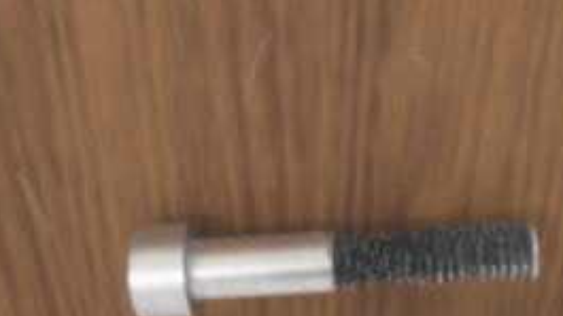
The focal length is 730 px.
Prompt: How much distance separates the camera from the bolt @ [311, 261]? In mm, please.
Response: 177 millimetres

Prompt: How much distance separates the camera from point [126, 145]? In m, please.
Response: 0.186 metres

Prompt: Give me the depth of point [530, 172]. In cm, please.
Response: 18.1 centimetres

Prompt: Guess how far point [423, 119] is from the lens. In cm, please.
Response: 17.5 centimetres

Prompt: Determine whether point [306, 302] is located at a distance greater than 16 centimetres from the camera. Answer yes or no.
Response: Yes

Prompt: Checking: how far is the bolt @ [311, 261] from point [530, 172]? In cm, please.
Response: 6.0 centimetres

